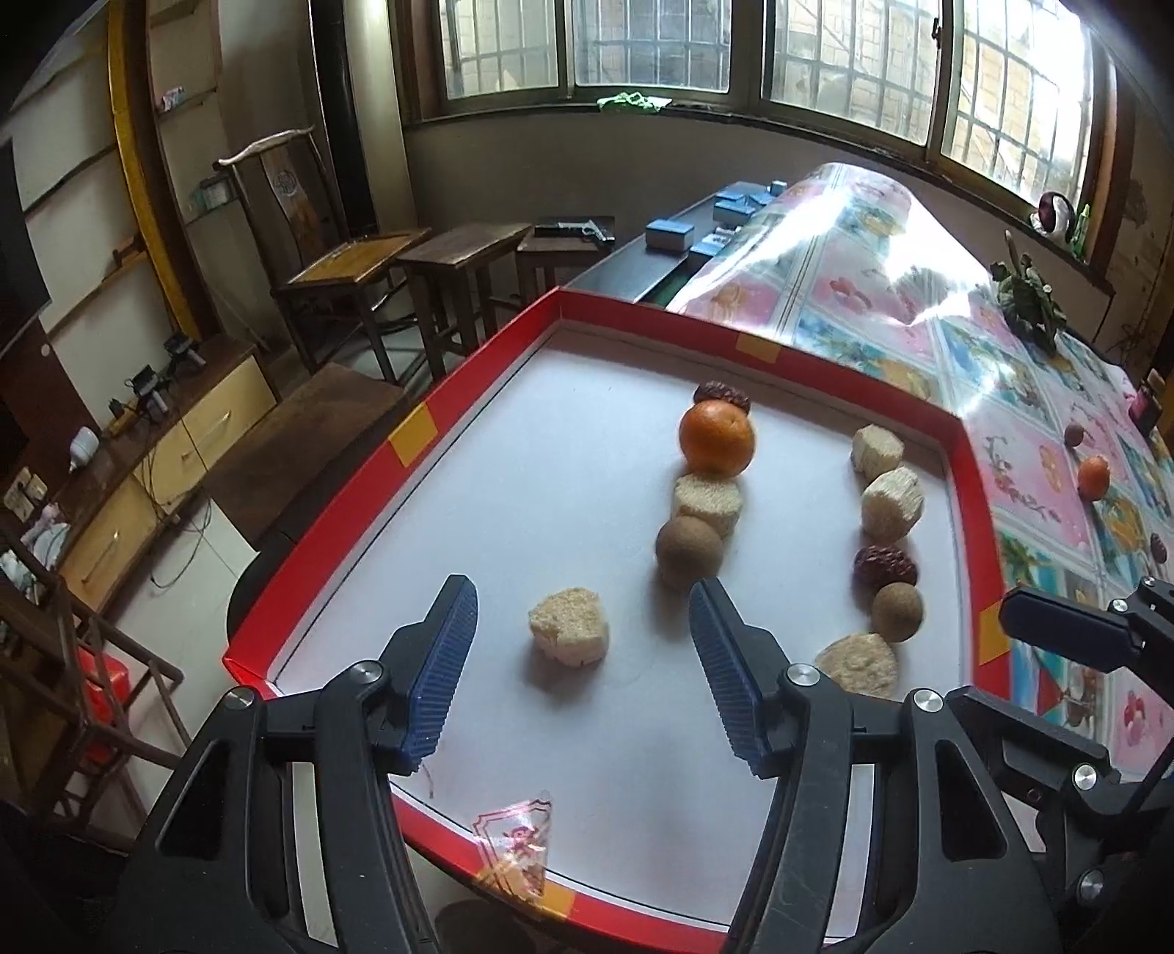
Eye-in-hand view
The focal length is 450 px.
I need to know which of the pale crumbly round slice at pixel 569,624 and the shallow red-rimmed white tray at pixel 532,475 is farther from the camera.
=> the shallow red-rimmed white tray
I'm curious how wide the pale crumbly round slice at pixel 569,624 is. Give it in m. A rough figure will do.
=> 0.02 metres
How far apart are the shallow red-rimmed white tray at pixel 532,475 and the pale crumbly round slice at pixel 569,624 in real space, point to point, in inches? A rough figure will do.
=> 3 inches
